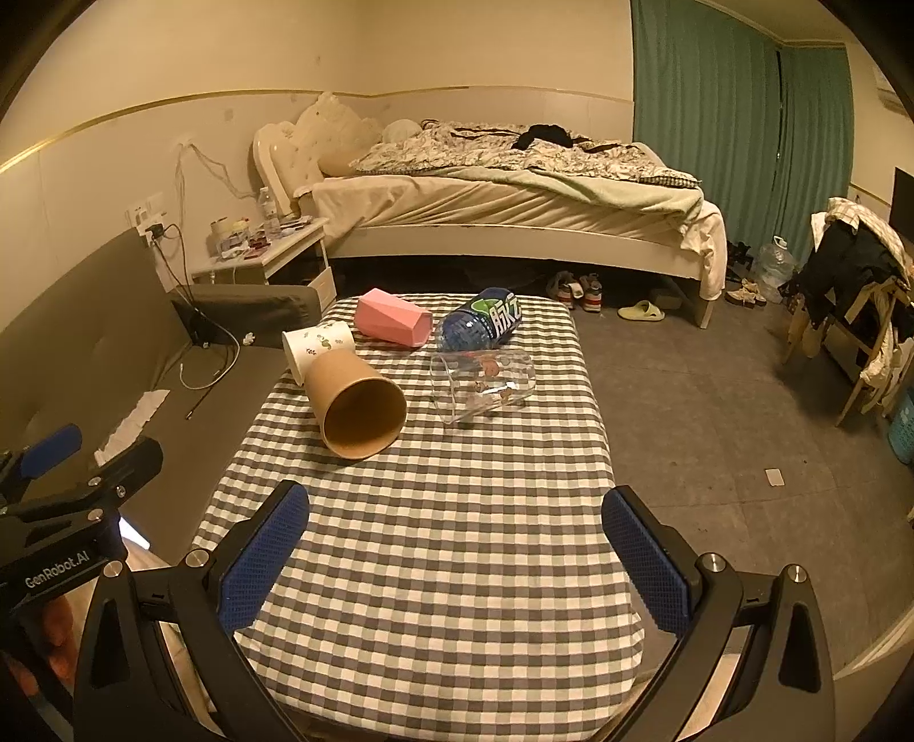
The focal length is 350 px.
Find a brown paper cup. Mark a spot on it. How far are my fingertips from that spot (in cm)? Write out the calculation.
Where the fingertips would meet: at (459, 480), depth ~ 12.9 cm
Brown paper cup: at (360, 408), depth ~ 38.3 cm
Ahead = object depth - fingertip depth = 38.3 - 12.9 = 25.4 cm
Right of the fingertips ~ -10.9 cm
Down from the fingertips ~ -0.9 cm
Total distance = sqrt(ahead**2 + right**2 + down**2) = sqrt(25.4**2 + (-10.9)**2 + (-0.9)**2) = 27.7 cm
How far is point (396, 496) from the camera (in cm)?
30.7
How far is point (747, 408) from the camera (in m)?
1.031
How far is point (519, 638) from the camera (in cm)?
20.6
